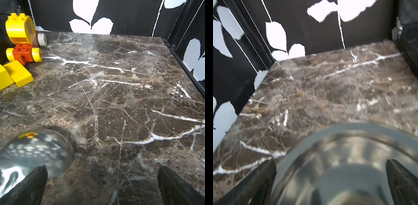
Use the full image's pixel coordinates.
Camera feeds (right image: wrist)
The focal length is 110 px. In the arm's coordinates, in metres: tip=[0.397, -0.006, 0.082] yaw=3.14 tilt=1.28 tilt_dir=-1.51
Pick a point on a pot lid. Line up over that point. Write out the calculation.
Pot lid: pixel (355, 150)
Going straight down, the gripper lands at: (341, 184)
Offset right in the picture ≈ 0.023 m
Offset up in the picture ≈ 0.037 m
Picture right, in the arm's axes = (cos(yaw), sin(yaw)) = (cos(3.14), sin(3.14)) = (-1.000, 0.002)
Picture up, in the arm's axes = (-sin(yaw), cos(yaw)) = (-0.002, -1.000)
Move = offset right × picture right + offset up × picture up = 0.023 × (-1.000, 0.002) + 0.037 × (-0.002, -1.000) = (-0.023, -0.037) m
Goal = tip + move = (0.397, -0.006) + (-0.023, -0.037) = (0.374, -0.043) m
Distance to move = √((-0.023)² + (-0.037)²) = 0.044 m
Already lined up (within 0.02 m)? 0.044 ≥ 0.02, so no
